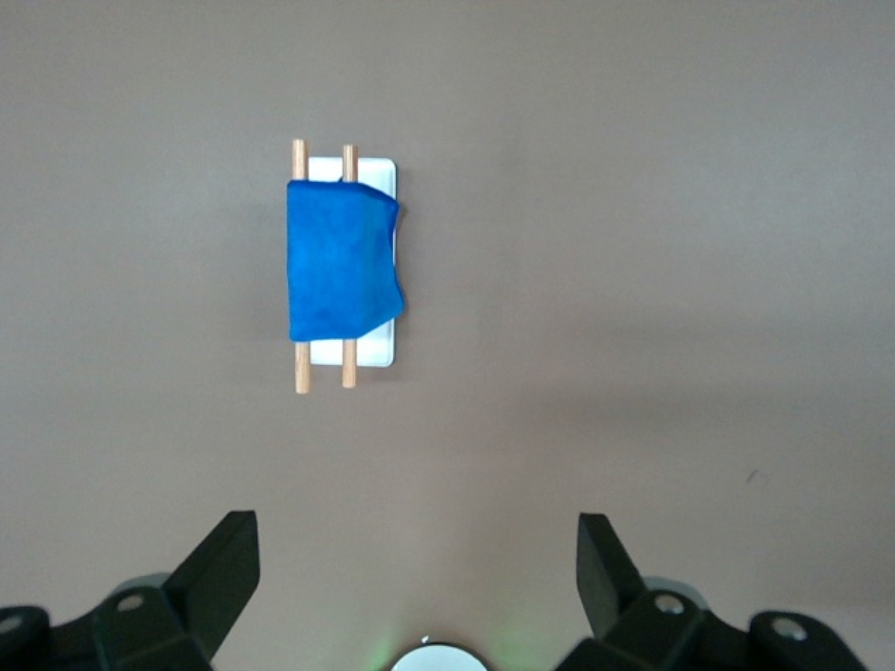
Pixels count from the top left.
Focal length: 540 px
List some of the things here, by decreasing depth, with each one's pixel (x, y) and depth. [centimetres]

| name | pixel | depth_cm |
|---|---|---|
| white plastic tray | [376, 348] | 64.7 |
| blue cloth | [343, 283] | 53.3 |
| wooden stick | [350, 153] | 51.9 |
| wooden stick | [299, 147] | 49.9 |

